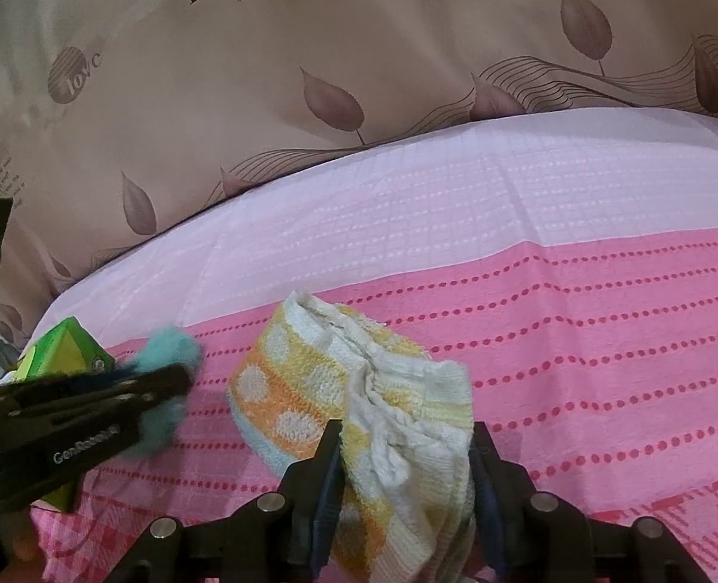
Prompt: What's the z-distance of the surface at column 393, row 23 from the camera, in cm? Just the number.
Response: 24.3

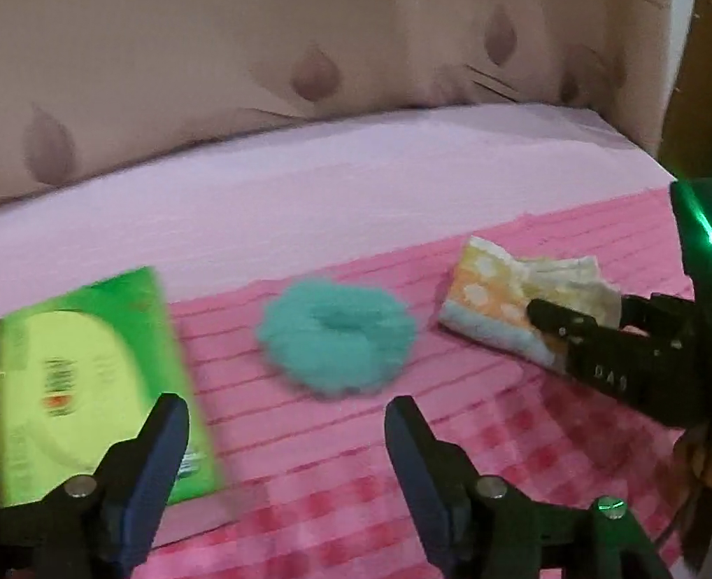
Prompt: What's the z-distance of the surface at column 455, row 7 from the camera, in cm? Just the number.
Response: 40.6

